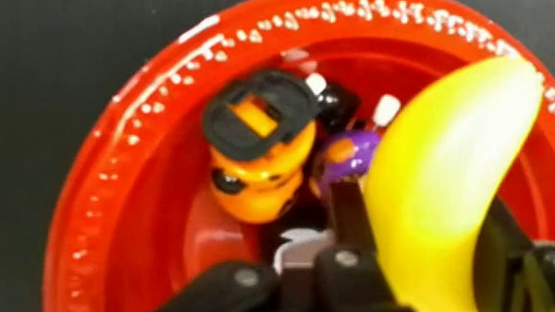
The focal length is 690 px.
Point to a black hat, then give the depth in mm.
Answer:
(239,136), 179 mm

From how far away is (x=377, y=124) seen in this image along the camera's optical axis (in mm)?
218

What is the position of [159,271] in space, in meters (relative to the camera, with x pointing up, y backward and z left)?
(-0.036, -0.216, 0.037)

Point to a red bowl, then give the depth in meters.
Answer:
[85, 217], 0.178 meters

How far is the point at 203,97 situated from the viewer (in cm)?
18.1

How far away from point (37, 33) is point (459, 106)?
0.466ft

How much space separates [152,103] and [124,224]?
0.117 feet

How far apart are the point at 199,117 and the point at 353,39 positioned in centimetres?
4.7

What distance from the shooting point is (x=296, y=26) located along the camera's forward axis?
0.593 feet

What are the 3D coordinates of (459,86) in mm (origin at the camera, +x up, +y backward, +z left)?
(16, -157, -41)

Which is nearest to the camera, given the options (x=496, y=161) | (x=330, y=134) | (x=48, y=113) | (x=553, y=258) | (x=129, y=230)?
(x=553, y=258)

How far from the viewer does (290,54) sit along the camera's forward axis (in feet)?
0.62

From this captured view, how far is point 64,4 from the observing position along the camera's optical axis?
0.23 metres

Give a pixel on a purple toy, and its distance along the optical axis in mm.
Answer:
(344, 157), 202 mm

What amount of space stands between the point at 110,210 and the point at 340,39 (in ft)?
0.25

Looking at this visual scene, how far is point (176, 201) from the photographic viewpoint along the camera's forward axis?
216mm

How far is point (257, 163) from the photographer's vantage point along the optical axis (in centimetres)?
18.3

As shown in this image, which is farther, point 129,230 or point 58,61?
point 58,61

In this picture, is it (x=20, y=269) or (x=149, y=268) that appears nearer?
(x=149, y=268)

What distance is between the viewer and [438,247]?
15.2 centimetres
